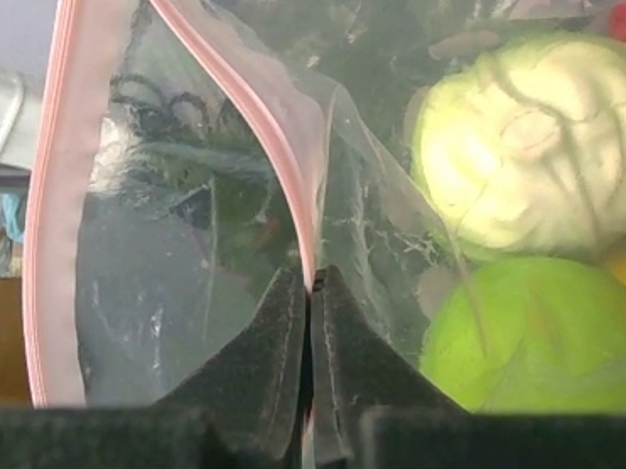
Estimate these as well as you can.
depth of pixel (459, 149)
(Unit: centimetres) Write numbers in words.
twenty-four centimetres

Report the depth value at pixel (39, 58). (Unit: centimetres) Write numbers in words.
eighty-one centimetres

Estimate depth: pixel (4, 366). (Unit: centimetres) Write numbers in words.
one hundred forty-three centimetres

Camera-to-pixel (34, 108) range? (Unit: centimetres) Write numbers in words.
forty-six centimetres

how far away is pixel (383, 375) from the camera in this shot
(Unit: centimetres) Write numbers in words.
nine centimetres

Which is the closer of the two, pixel (334, 371) or pixel (486, 150)?
pixel (334, 371)

From pixel (39, 58), how far is pixel (34, 108)? (Unit: centimetres) Write numbers in words.
thirty-nine centimetres

What's the 3D distance pixel (459, 149) to pixel (383, 375)? (Unit: centimetres) Write numbers in words.
sixteen centimetres

